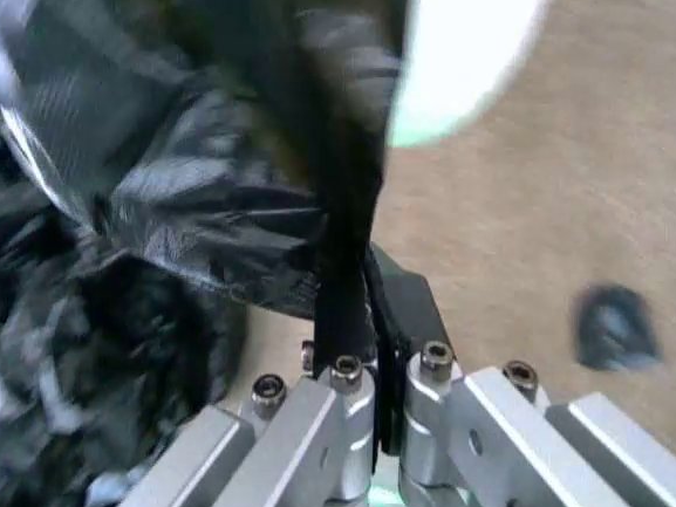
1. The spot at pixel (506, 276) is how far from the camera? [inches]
16.4 inches
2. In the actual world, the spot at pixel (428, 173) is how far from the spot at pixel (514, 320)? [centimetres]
16.4 centimetres
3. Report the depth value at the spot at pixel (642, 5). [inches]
14.6 inches
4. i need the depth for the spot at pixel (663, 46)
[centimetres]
36.0 centimetres
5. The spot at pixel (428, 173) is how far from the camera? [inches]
18.7 inches
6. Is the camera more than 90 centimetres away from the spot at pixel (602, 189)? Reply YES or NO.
NO
